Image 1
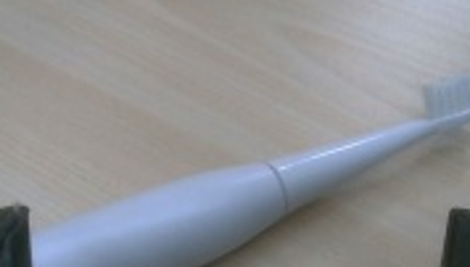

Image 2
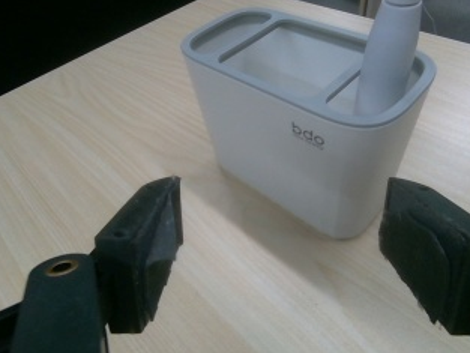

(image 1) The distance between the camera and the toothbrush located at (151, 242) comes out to 0.14 metres.
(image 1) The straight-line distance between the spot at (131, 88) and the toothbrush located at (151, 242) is 0.07 metres.
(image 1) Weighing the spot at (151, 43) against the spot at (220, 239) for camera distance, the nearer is the spot at (220, 239).
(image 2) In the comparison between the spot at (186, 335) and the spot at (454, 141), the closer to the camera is the spot at (186, 335).
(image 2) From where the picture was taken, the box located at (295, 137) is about 0.18 metres away.
